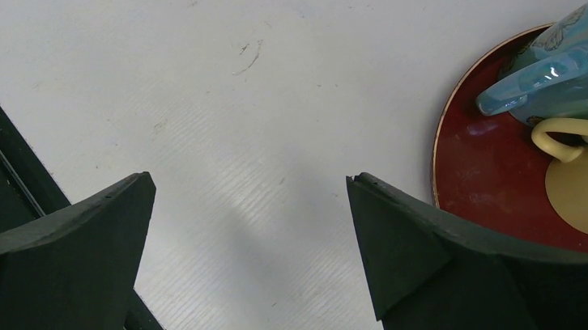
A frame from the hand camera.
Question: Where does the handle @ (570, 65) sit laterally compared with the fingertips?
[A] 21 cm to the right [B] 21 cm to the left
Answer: A

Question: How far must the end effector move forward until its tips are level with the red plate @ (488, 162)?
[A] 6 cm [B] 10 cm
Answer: B

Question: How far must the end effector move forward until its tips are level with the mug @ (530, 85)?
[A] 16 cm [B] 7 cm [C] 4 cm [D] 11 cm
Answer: D

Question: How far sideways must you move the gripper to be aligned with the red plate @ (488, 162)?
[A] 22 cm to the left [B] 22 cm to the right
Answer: B

